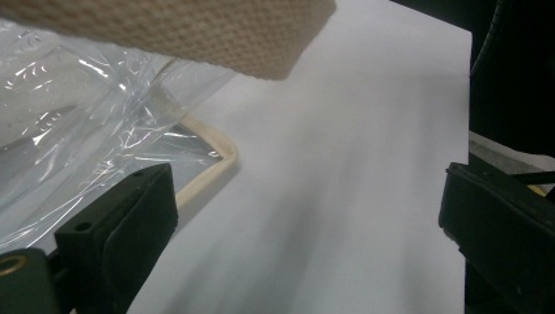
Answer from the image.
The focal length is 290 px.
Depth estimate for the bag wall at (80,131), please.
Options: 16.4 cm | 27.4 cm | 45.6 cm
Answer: 16.4 cm
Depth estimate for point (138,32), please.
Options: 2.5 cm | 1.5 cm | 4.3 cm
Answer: 4.3 cm
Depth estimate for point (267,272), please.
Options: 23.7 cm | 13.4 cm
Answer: 13.4 cm
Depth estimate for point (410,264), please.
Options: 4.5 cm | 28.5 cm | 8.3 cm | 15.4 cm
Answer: 15.4 cm
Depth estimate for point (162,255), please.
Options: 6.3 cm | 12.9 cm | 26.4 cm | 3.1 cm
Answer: 12.9 cm
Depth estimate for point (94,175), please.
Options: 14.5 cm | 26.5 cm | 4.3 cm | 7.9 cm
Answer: 14.5 cm
